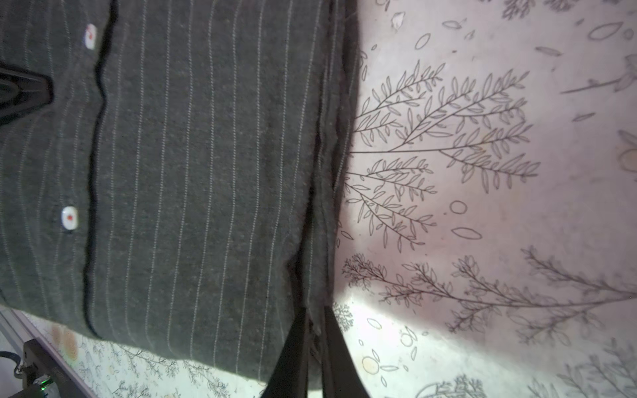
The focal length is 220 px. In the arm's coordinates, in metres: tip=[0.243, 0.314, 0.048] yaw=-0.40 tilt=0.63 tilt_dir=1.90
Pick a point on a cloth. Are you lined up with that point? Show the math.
Cloth: pixel (189, 136)
Spot straight below the gripper: (340, 288)
Gap right in the picture ≈ -0.073 m
Gap up in the picture ≈ 0.080 m
Picture right, in the arm's axes = (cos(yaw), sin(yaw)) = (cos(-0.40), sin(-0.40)) = (0.921, -0.389)
Picture up, in the arm's axes = (-sin(yaw), cos(yaw)) = (0.389, 0.921)
Move = gap right × picture right + gap up × picture up = -0.073 × (0.921, -0.389) + 0.080 × (0.389, 0.921) = (-0.036, 0.102) m
New position = tip + move = (0.243, 0.314) + (-0.036, 0.102) = (0.207, 0.416) m
Length of the move = √((-0.036)² + 0.102²) = 0.108 m
Lined up (within 0.02 m)? 0.108 ≥ 0.02, so no
